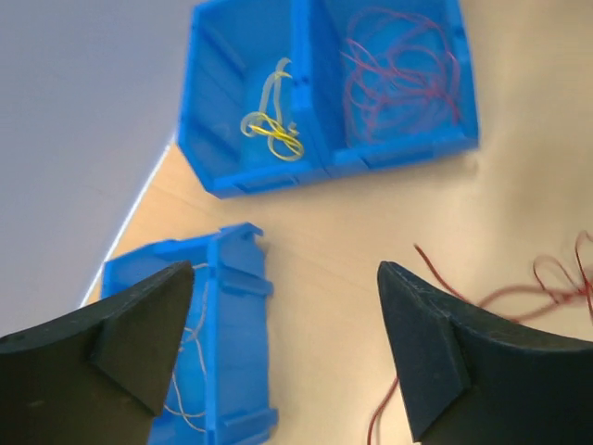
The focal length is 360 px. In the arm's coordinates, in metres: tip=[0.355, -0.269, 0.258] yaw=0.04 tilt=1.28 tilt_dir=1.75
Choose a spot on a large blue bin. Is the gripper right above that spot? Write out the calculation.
Large blue bin: pixel (326, 18)
Spot straight below the gripper: (401, 322)
Gap right in the picture ≈ -0.037 m
Gap up in the picture ≈ 0.353 m
Picture right, in the arm's axes = (cos(yaw), sin(yaw)) = (cos(0.04), sin(0.04)) = (0.999, 0.040)
Picture up, in the arm's axes = (-sin(yaw), cos(yaw)) = (-0.040, 0.999)
Move = gap right × picture right + gap up × picture up = -0.037 × (0.999, 0.040) + 0.353 × (-0.040, 0.999) = (-0.051, 0.351) m
Goal = tip + move = (0.355, -0.269) + (-0.051, 0.351) = (0.304, 0.082) m
Distance to move = √((-0.051)² + 0.351²) = 0.355 m
Lined up (within 0.02 m)? 0.355 ≥ 0.02, so no
